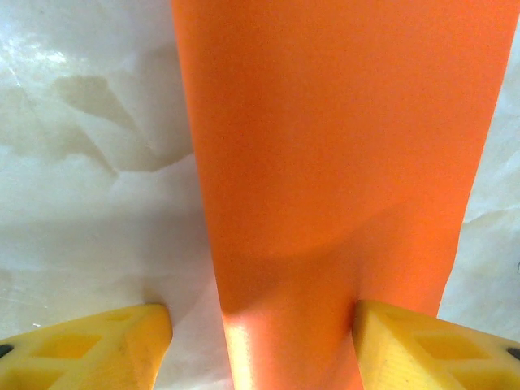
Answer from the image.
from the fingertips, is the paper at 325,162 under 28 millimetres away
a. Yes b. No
b. No
